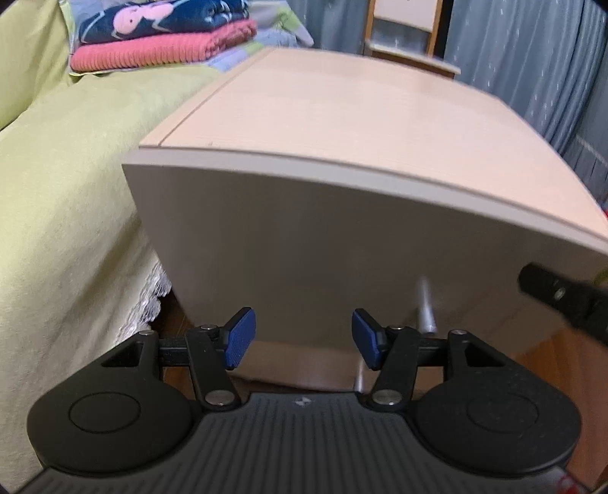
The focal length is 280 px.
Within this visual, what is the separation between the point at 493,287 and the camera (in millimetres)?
176

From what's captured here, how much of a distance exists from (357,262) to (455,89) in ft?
1.01

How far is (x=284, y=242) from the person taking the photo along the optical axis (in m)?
0.17

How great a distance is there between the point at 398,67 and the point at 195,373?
419 millimetres

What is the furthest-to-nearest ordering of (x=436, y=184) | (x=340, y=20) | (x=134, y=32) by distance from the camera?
(x=340, y=20), (x=134, y=32), (x=436, y=184)

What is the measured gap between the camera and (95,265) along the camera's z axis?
0.28 meters

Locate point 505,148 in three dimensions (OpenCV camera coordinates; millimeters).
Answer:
(170, -86, 188)

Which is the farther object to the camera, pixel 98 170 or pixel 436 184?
pixel 98 170

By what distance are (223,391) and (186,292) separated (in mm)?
178

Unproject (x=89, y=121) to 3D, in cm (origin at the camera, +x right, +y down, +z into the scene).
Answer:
(-31.9, -19.0, 30.4)

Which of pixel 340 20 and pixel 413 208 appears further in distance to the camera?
pixel 340 20

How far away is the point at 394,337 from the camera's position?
104 millimetres

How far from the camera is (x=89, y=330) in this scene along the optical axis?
27.2 centimetres

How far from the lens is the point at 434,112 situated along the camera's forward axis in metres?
0.21

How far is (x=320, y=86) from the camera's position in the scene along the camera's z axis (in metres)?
0.22

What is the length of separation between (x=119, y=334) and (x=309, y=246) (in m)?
0.34

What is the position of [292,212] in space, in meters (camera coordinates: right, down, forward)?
(-0.007, -0.020, 0.149)

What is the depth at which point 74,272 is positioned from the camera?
0.782 feet

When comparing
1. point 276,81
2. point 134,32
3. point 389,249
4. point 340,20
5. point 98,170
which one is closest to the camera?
point 389,249

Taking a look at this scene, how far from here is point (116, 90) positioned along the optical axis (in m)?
0.39

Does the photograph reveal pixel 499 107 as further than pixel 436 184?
Yes

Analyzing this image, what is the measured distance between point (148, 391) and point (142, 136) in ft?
1.27

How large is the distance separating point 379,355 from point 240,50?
895mm
